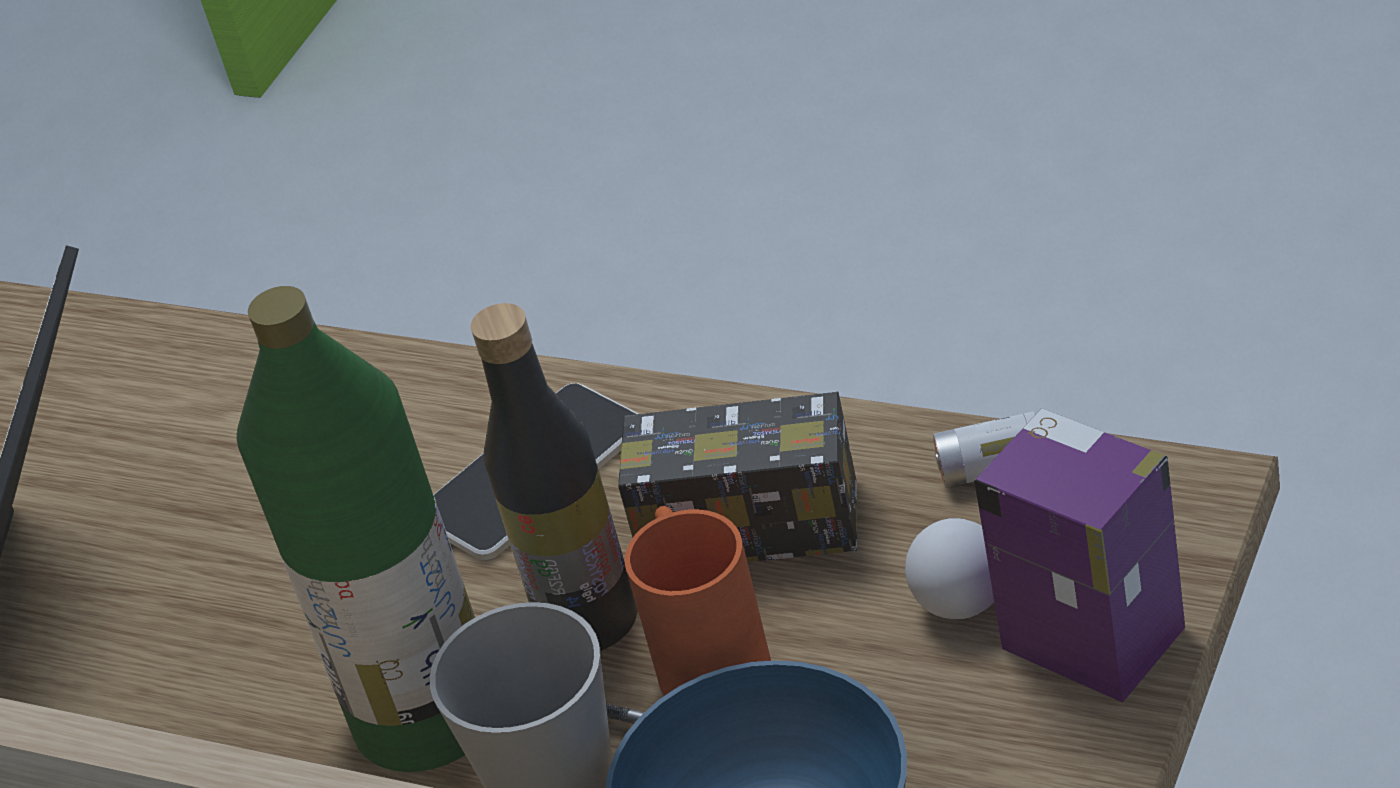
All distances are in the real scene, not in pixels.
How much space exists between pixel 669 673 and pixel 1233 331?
132.4 cm

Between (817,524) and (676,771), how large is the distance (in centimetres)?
19.1

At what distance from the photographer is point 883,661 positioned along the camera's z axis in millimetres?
1624

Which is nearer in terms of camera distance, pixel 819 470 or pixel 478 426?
pixel 819 470

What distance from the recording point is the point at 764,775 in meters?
1.570

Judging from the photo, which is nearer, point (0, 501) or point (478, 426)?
point (0, 501)

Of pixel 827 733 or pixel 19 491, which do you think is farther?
pixel 19 491

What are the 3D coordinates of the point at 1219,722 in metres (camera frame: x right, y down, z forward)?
(0.439, 0.278, 2.441)

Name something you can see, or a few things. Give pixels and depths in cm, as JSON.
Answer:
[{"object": "battery", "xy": [974, 447], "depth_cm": 169.6}, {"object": "mug", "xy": [700, 614], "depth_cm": 156.5}]

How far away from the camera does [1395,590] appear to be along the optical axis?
2.515m

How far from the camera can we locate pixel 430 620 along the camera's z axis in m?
1.563

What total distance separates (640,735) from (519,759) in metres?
0.075

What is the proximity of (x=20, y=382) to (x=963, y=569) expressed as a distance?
71.2 centimetres

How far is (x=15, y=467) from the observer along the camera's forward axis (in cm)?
164.2

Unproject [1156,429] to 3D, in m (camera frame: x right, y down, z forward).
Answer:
(0.430, 0.033, 2.718)

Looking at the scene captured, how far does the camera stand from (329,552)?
1511mm

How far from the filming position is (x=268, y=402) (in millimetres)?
1471

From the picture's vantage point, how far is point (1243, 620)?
8.272 ft
